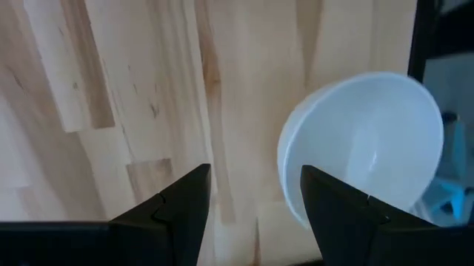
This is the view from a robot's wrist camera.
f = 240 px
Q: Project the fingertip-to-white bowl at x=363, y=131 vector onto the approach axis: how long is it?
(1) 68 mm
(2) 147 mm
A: 2
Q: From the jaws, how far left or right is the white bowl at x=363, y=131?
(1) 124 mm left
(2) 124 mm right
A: 2
